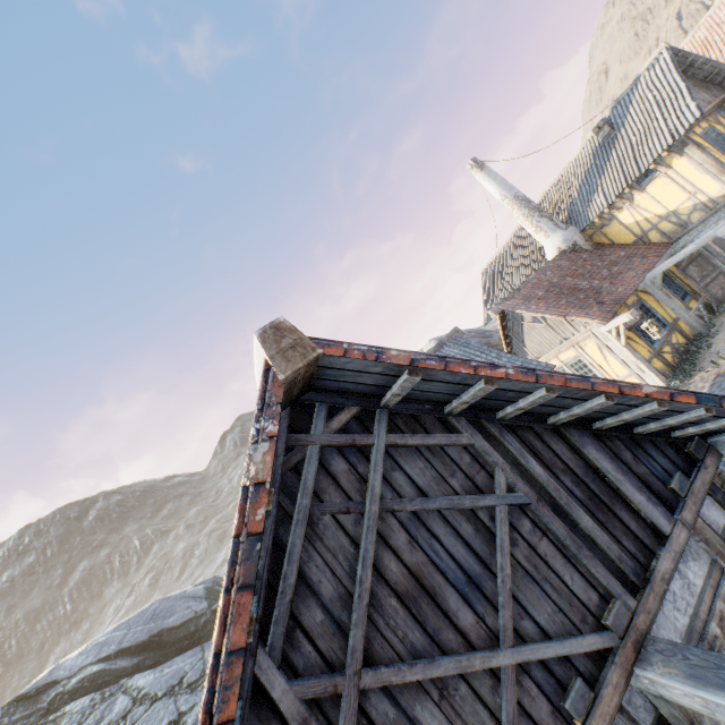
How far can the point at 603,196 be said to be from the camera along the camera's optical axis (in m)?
15.4

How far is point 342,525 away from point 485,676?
3.99 feet

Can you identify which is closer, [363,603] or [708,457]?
[363,603]

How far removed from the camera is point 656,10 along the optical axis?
76.4m

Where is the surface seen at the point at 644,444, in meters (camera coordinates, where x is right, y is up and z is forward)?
(2.48, -0.72, 3.19)

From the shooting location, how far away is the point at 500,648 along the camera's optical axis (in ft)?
7.36

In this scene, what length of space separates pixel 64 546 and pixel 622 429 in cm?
10545

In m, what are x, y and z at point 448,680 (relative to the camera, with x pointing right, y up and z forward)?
(0.50, -1.86, 2.13)

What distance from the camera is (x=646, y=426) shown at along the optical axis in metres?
3.07

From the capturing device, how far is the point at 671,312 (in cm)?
1354

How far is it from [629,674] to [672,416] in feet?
5.99

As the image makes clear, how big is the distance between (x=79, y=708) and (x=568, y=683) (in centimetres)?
2019

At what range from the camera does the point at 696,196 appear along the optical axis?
13500 millimetres

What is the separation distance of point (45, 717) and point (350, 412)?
71.3ft

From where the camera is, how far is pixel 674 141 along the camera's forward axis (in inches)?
500

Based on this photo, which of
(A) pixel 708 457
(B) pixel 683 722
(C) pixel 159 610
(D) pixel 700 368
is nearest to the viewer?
(B) pixel 683 722

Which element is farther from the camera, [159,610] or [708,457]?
[159,610]

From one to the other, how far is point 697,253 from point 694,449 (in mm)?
15769

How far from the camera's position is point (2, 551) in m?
77.4

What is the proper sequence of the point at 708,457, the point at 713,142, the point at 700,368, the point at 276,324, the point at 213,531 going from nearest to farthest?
the point at 276,324 → the point at 708,457 → the point at 700,368 → the point at 713,142 → the point at 213,531

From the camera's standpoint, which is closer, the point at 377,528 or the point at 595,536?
the point at 377,528

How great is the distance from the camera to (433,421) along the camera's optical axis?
9.21 feet

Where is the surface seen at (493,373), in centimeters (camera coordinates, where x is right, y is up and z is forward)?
(83, -7, 230)
